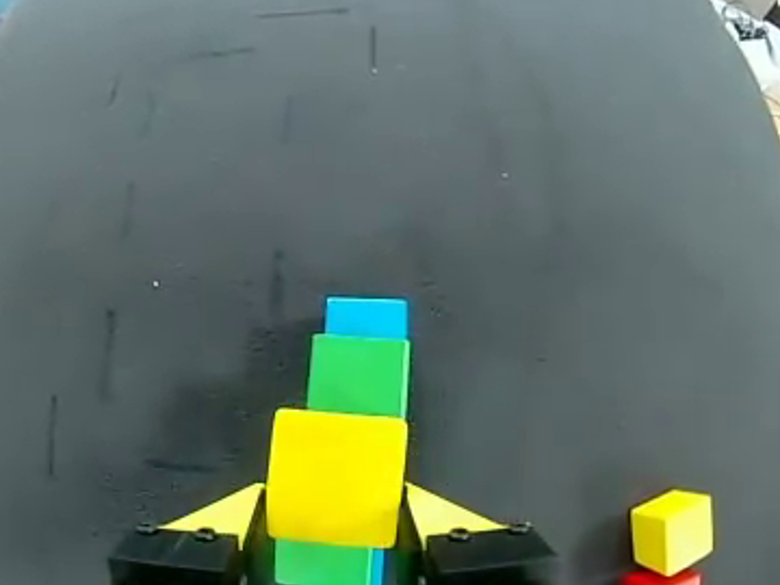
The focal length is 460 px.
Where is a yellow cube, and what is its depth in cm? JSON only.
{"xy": [336, 475], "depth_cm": 10.4}
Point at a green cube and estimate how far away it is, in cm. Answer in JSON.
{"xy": [360, 373], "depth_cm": 13.8}
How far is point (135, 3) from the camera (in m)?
0.263
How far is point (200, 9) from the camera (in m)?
0.255
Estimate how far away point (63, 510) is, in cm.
19.0
